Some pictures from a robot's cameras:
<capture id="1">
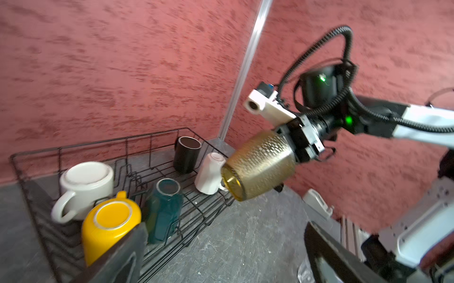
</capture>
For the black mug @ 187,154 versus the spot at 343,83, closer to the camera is the spot at 343,83.
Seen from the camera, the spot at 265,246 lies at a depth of 45.4 cm.
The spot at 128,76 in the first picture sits 46.7 cm from the camera.
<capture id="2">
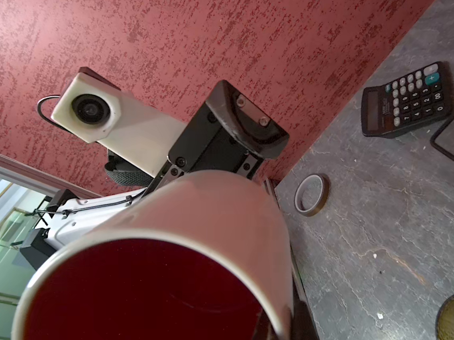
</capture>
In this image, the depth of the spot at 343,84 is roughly 65.0 cm.
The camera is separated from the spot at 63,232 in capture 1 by 32.1 cm.
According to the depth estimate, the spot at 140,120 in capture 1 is 56.6 cm from the camera.
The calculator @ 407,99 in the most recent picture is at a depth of 42.6 cm.
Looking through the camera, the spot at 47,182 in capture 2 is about 74.7 cm away.
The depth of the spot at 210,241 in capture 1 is 41.3 cm.
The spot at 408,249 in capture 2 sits 34.4 cm from the camera.
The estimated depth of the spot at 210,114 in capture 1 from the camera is 86.9 cm.
